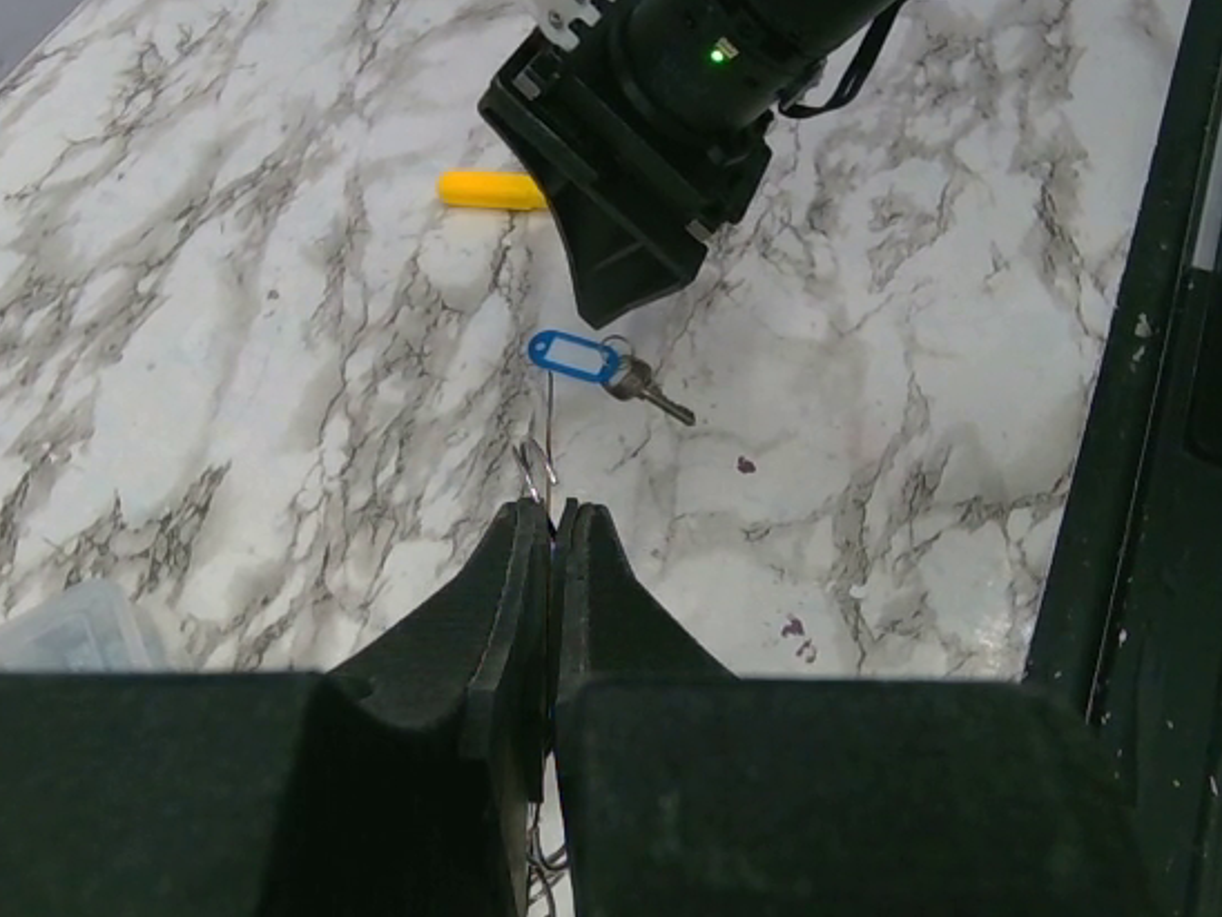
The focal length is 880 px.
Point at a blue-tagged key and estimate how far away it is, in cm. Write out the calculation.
Pixel: (587, 360)
Edges: (529, 344), (617, 369)
Size in the image = sqrt((617 - 529)^2 + (369 - 344)^2) = 91 px
Real size ≈ 4.8 cm
Depth = focal length * real size / size in the image = 880 * 4.8 / 91 = 46.4 cm
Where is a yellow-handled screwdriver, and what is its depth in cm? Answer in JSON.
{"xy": [460, 190], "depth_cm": 49.3}
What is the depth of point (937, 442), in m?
0.413
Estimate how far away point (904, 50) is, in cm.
53.6
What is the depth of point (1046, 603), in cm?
37.5
